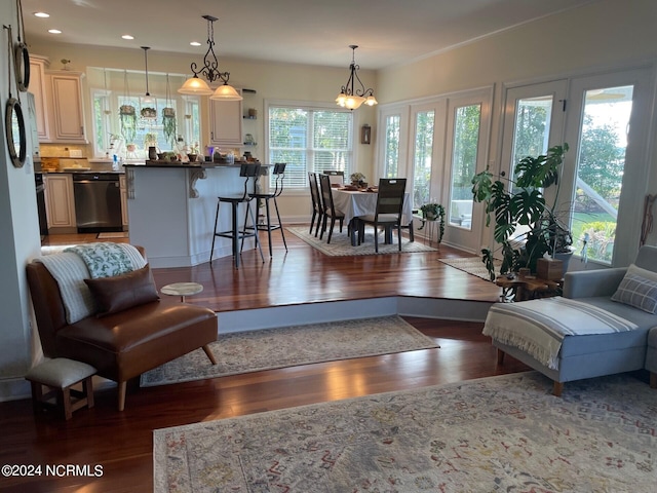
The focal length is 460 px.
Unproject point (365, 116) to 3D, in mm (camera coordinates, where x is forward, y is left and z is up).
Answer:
(8742, -708, 2454)

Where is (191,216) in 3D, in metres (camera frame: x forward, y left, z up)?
(5.25, 1.56, 0.34)

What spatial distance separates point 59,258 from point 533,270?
3.85 meters

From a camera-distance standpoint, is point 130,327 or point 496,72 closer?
point 130,327

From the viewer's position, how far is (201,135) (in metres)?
7.82

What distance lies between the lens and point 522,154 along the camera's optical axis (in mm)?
5387

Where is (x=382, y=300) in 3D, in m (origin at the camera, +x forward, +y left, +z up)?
(4.28, -0.50, -0.50)

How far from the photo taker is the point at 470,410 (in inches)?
106

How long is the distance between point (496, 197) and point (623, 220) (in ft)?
3.61

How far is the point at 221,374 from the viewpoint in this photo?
10.2ft

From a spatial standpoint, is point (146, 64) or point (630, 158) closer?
point (630, 158)

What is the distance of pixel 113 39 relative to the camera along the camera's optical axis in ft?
21.5

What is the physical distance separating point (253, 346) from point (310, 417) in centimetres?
109

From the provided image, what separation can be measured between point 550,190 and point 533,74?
4.37ft

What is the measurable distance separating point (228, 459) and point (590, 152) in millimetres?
4223

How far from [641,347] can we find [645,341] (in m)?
0.05

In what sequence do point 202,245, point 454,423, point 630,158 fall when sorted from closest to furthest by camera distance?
point 454,423
point 630,158
point 202,245

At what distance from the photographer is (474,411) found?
269 centimetres

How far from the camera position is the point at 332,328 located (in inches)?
157

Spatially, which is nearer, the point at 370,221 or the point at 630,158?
the point at 630,158

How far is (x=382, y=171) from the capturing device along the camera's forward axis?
28.5 feet

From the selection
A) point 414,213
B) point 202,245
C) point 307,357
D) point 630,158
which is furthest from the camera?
point 414,213

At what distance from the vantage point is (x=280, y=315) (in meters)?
3.96
